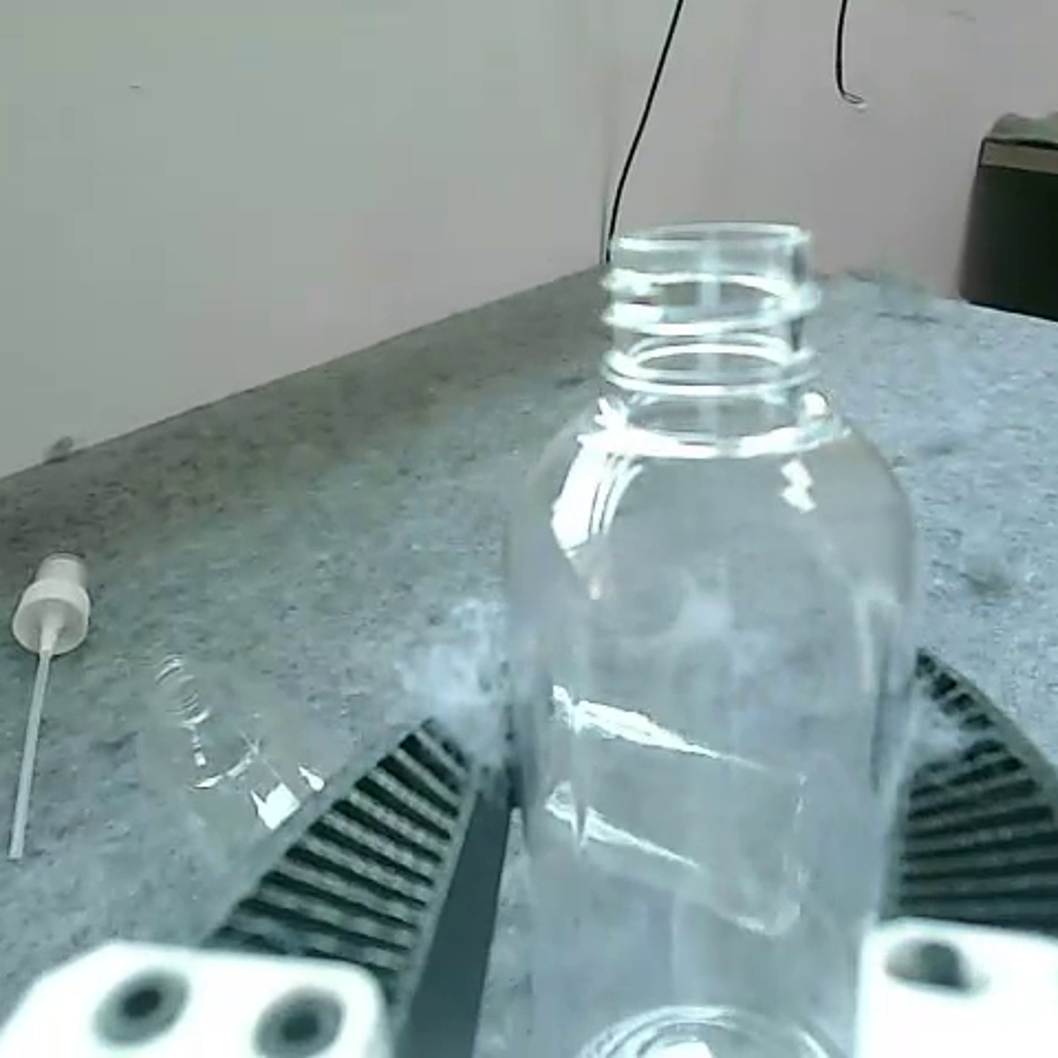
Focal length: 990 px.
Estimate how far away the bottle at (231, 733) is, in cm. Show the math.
True size ≈ 4.4 cm
Edge pixels: (162, 792), (275, 697)
Apparent size = √((275 − 162)² + (792 − 697)²) = 148 px
Distance from the camera = focal length × true size ÷ apparent size = 990 × 4.4 ÷ 148 = 29.4 cm
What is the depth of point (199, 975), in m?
0.077
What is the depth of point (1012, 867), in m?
0.088
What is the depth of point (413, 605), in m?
0.368
